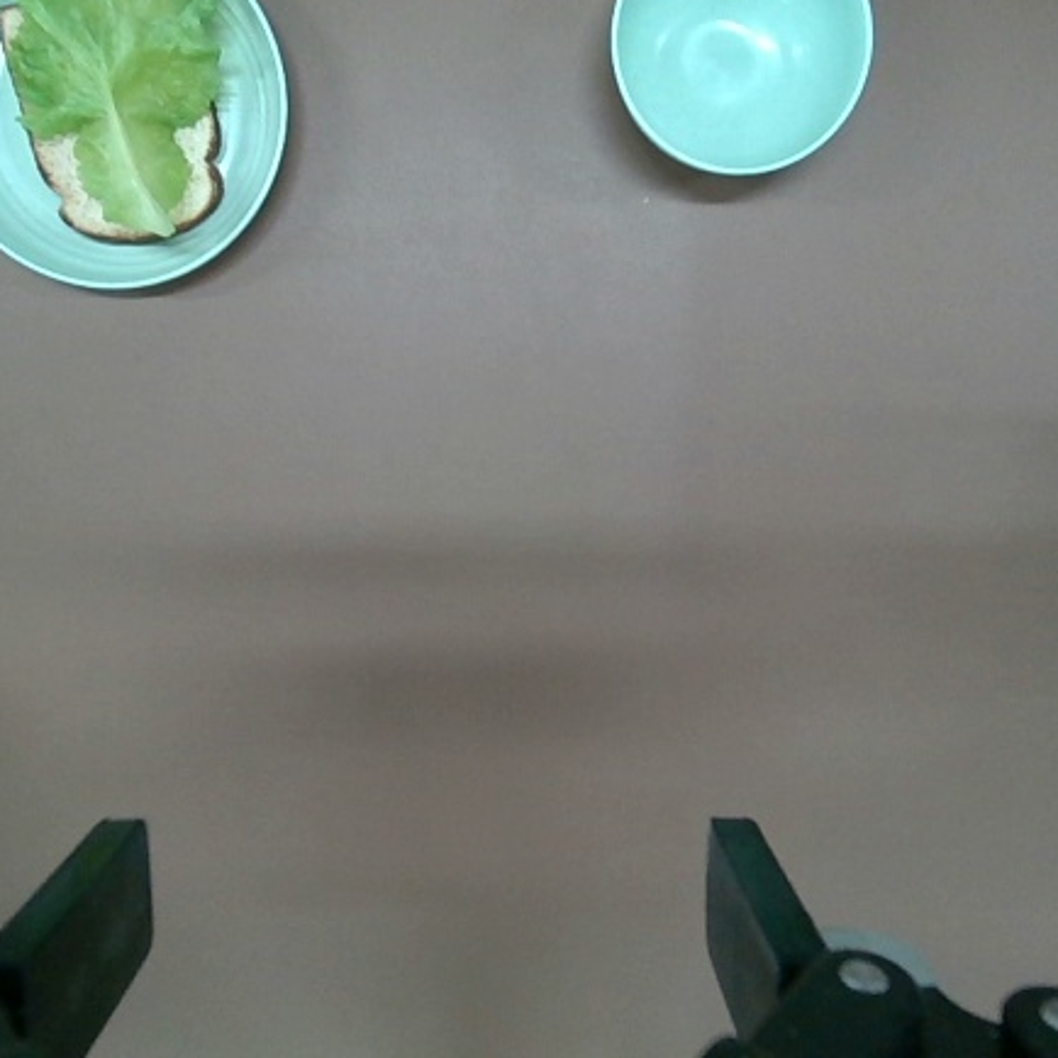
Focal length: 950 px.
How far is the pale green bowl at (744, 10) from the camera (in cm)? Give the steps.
True size ≈ 13.2 cm
Opposite edges: (613, 37), (871, 37)
Apparent size = 871 - 613 = 258 px
Distance from the camera = focal length * true size / apparent size = 950 * 13.2 / 258 = 48.6 cm
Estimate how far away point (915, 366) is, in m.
0.554
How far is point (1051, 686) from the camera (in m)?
0.581
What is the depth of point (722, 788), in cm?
59.0
